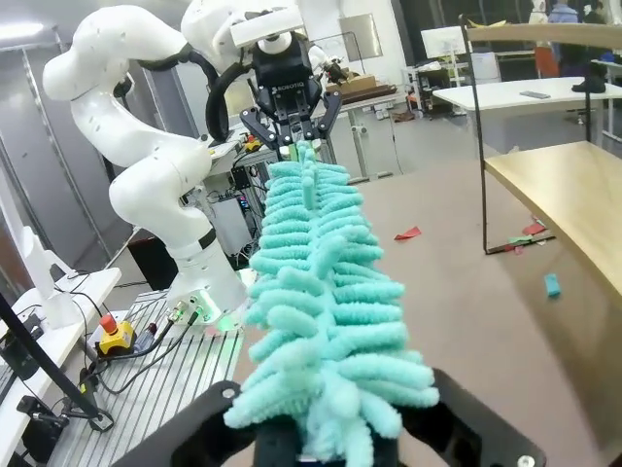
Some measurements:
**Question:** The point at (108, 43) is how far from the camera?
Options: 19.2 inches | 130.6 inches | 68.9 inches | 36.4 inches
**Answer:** 19.2 inches

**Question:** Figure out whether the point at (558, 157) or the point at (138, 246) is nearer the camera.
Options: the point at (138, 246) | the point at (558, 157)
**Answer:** the point at (558, 157)

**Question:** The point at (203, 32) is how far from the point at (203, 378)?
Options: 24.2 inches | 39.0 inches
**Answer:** 24.2 inches

